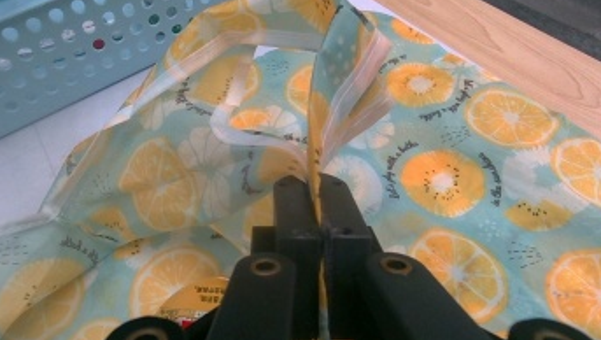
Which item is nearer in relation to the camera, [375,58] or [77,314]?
[375,58]

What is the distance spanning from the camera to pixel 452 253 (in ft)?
0.690

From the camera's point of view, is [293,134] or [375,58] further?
[293,134]

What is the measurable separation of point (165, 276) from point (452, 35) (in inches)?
12.12

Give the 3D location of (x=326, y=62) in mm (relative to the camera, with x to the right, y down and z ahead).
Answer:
(8, -33, 118)

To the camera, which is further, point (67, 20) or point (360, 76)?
point (67, 20)

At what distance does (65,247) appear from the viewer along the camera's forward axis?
0.663ft

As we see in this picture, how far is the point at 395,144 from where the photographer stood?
253 millimetres

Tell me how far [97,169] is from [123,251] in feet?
0.178

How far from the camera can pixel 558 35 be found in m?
1.295

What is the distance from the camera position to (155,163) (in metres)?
0.186

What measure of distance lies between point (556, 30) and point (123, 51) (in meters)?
1.449

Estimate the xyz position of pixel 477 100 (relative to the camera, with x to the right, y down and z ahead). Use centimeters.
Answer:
(11.5, -4.5, 25.9)

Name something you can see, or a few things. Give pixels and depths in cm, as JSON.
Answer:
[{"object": "basket", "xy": [34, 60], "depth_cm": 24.3}]

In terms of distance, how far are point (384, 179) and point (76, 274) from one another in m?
0.189

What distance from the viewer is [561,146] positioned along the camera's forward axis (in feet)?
0.772

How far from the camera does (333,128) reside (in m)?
0.123

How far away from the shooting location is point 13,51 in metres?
0.231
